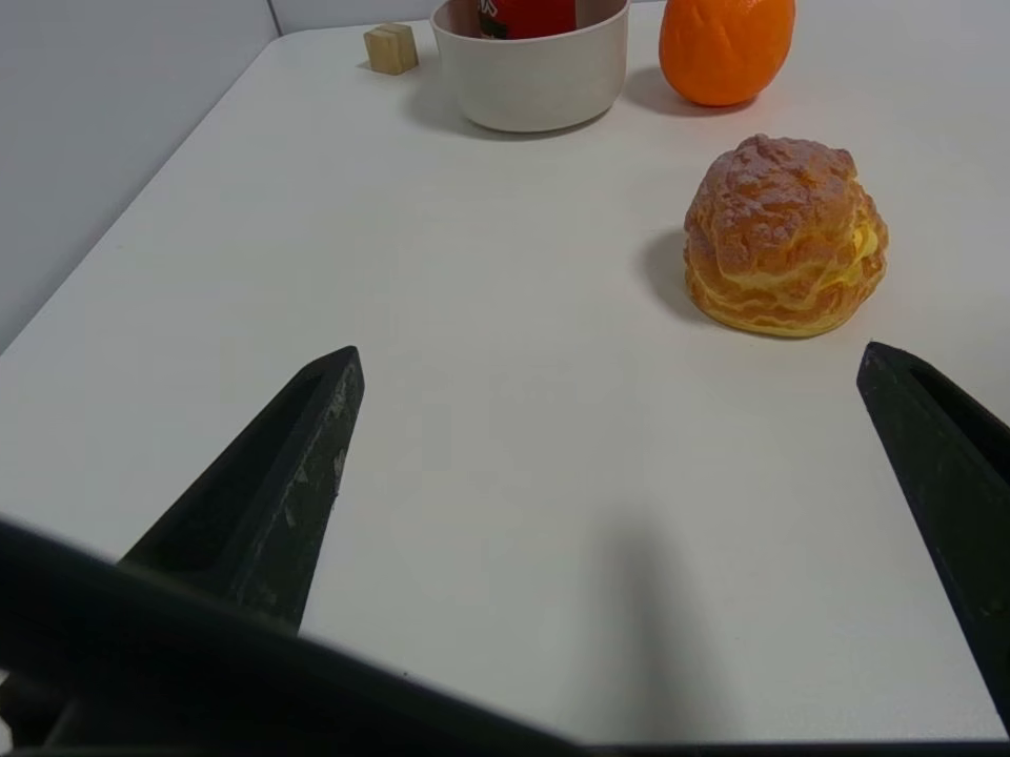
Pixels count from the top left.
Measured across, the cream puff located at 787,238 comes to 7 cm.
